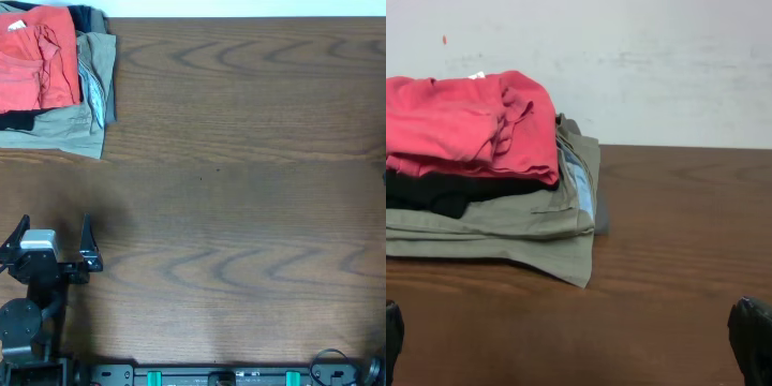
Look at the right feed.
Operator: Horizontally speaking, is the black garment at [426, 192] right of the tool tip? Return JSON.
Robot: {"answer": false}
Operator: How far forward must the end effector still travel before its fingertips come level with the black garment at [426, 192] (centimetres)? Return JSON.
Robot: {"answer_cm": 22.6}
